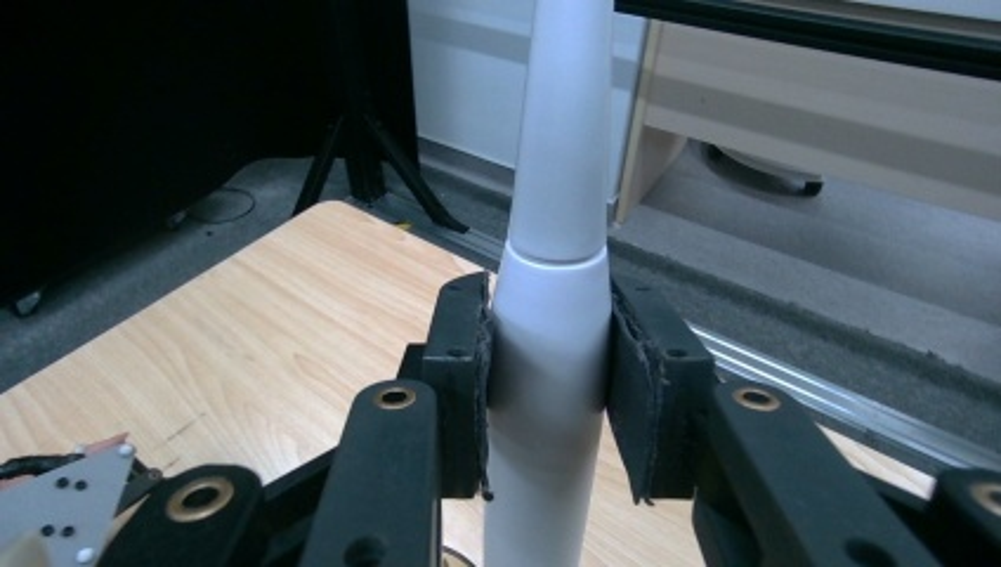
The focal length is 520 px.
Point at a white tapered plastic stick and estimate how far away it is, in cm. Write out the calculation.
Pixel: (551, 298)
Edge pixels: (500, 281), (608, 286)
Apparent size = sqrt((608 - 500)**2 + (286 - 281)**2) = 108 px
Physical size ~ 1.8 cm
Depth = focal length * physical size / apparent size = 520 * 1.8 / 108 = 8.7 cm
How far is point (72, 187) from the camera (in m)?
1.220
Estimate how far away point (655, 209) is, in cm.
156.5
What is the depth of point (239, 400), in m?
0.402
